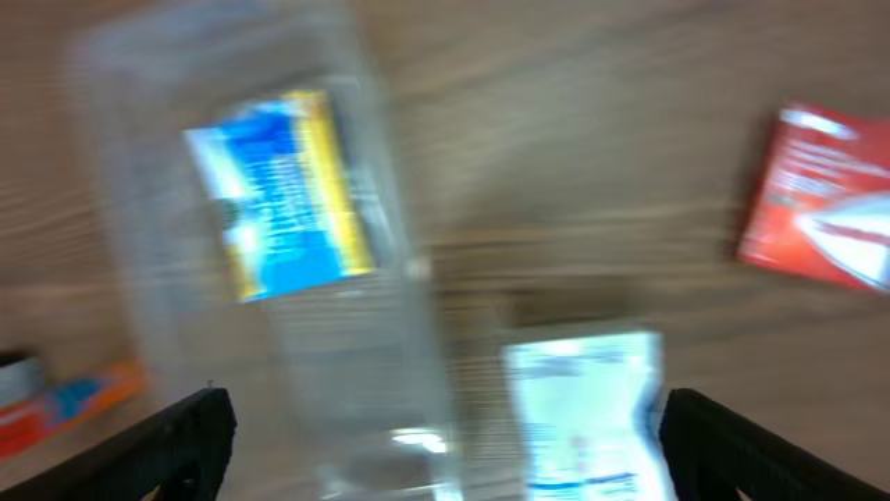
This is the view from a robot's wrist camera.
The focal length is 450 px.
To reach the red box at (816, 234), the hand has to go right.
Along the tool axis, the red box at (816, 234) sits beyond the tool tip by 15.2 cm.
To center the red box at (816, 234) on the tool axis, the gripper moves 20.1 cm right and 2.2 cm down.
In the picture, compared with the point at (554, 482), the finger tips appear higher.
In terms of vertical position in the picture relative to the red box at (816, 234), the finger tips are further down.
